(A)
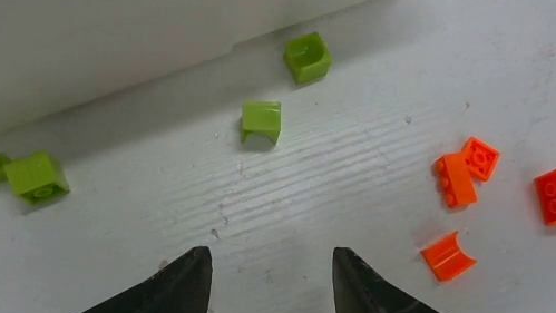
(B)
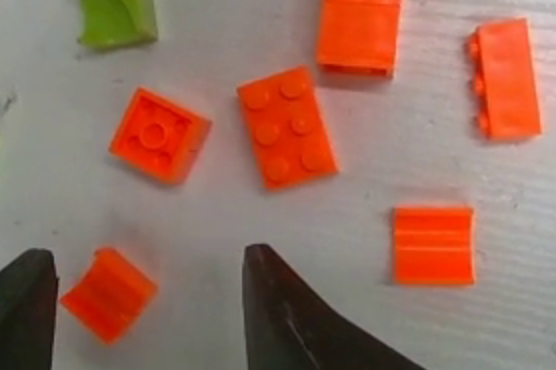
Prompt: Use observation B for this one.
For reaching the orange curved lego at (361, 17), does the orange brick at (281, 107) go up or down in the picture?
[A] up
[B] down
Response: [A]

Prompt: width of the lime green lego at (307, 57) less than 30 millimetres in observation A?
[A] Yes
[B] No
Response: [A]

